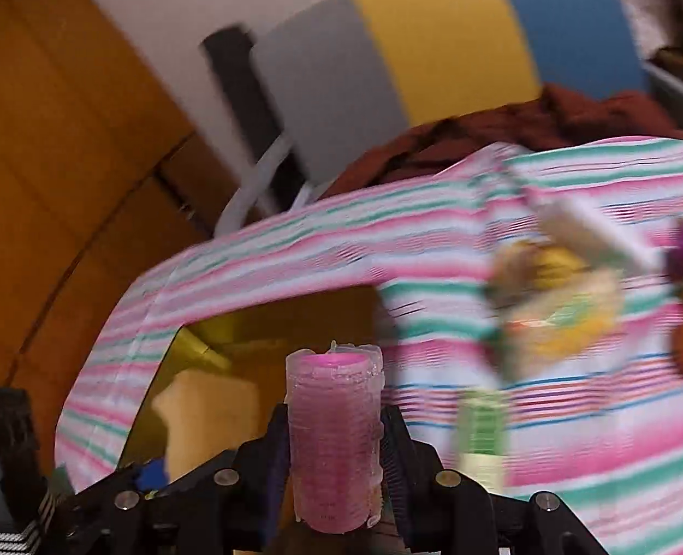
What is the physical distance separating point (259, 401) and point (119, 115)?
1.205 m

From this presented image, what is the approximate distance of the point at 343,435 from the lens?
9.3 cm

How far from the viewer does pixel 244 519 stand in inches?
2.28

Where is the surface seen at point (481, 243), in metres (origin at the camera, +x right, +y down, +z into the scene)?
(0.142, -0.038, 0.321)

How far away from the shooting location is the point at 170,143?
114.7 centimetres

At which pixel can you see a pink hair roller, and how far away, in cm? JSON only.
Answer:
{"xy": [334, 435], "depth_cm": 9.3}

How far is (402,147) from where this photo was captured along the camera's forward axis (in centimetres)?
62.4

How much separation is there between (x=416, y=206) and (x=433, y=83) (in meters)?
0.584

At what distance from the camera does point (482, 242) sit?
12.66 inches

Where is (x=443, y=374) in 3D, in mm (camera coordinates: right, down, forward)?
(76, 70, 234)

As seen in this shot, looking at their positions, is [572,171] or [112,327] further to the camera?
[112,327]

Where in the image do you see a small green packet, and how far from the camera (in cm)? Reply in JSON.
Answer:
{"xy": [482, 435], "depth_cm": 18.7}

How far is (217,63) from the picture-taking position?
948 millimetres

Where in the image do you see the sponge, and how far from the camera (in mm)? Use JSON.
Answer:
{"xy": [206, 419], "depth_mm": 292}

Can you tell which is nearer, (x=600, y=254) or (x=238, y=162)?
(x=600, y=254)

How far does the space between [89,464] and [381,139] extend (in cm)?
102.2

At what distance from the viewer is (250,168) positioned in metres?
1.448

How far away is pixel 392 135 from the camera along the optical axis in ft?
2.927

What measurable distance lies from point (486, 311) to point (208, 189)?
1319 mm

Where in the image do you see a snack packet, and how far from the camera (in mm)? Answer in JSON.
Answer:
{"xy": [561, 321], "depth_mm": 178}

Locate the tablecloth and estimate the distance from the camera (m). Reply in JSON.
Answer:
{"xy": [610, 435], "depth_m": 0.143}

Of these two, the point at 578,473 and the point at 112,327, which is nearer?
the point at 578,473
